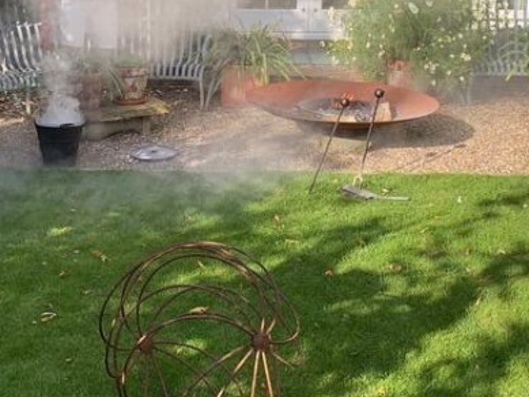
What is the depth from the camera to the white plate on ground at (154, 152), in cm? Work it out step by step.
Opposite edges: (130, 154), (177, 154)
Physical size across the line of sight ≈ 32.8 cm
Apparent size = 177 - 130 = 47 px
Focal length ≈ 980 px
Depth = focal length × physical size / apparent size = 980 × 32.8 / 47 = 683.9 cm
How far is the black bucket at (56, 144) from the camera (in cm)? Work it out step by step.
Opposite edges: (35, 131), (82, 131)
Physical size across the line of sight ≈ 31.6 cm
Apparent size = 82 - 35 = 47 px
Depth = focal length × physical size / apparent size = 980 × 31.6 / 47 = 658.9 cm
